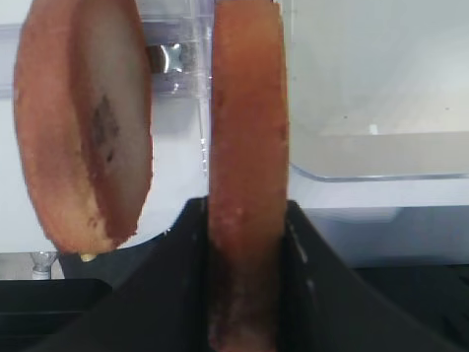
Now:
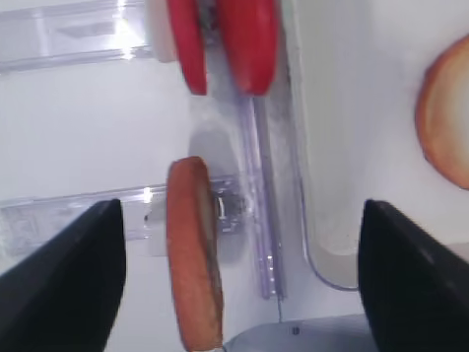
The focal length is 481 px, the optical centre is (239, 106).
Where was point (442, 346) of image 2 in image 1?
on the gripper
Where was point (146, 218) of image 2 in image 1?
hidden
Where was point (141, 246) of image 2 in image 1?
hidden
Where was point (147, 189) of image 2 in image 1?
hidden
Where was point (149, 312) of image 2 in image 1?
hidden
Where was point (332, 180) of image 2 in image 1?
[322, 37]
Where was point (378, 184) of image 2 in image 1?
[387, 48]
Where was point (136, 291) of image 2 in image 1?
hidden
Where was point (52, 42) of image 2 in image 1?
out of view
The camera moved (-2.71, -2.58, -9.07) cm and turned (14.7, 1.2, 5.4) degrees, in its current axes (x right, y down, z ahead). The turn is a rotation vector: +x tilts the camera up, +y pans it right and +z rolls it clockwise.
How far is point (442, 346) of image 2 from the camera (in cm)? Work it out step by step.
Match in image 1: it moves with the camera, so can't triangulate
Estimated depth: about 7.5 cm
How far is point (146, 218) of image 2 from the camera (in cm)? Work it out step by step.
Match in image 1: hidden, so can't triangulate
Estimated depth: about 27.6 cm
